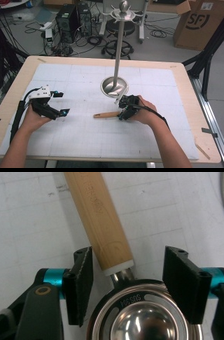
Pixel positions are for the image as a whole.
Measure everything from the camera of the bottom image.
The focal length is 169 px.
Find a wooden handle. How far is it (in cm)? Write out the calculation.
Pixel: (98, 210)
Edge pixels: (81, 219), (114, 206)
Size in pixels = √((114 − 81)² + (219 − 206)²) = 35 px
Actual size ≈ 2.2 cm
Distance = focal length × actual size ÷ size in pixels = 169 × 2.2 ÷ 35 = 10.6 cm
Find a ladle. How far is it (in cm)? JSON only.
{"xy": [129, 288], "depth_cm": 10.3}
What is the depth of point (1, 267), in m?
0.111
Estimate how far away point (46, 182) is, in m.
0.118
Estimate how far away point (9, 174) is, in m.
0.117
